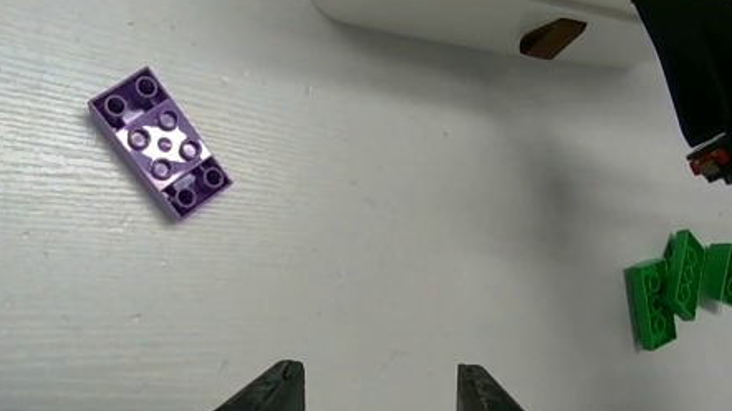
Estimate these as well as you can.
**Question:** For alignment with the purple lego @ (136, 115), would you move the gripper left or right?
**Answer:** left

**Question:** I want to know how far the purple lego @ (136, 115) is from the camera. Use centimetres.
**Answer:** 29.3 cm

